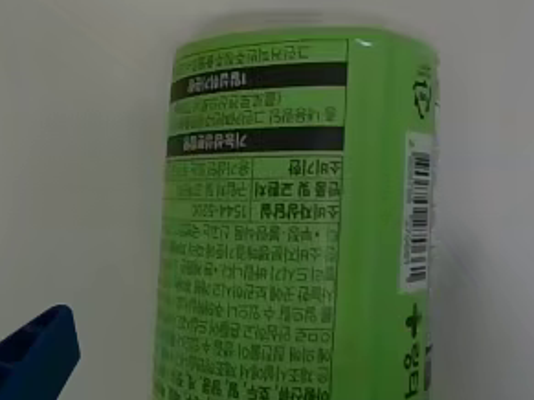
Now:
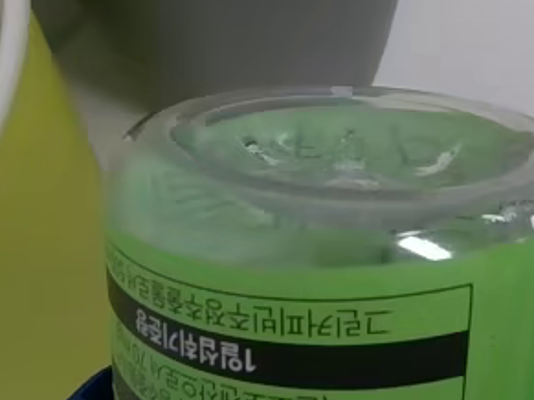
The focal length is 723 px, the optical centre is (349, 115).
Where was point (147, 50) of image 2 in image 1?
out of view
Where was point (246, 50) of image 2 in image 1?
out of view
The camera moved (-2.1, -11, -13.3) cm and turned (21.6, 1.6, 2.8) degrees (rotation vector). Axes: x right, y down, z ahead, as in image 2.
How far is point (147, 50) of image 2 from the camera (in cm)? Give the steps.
In image 1: out of view, so can't triangulate
Estimated depth ≈ 32.5 cm
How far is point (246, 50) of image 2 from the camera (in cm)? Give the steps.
In image 1: out of view, so can't triangulate
Estimated depth ≈ 31.4 cm
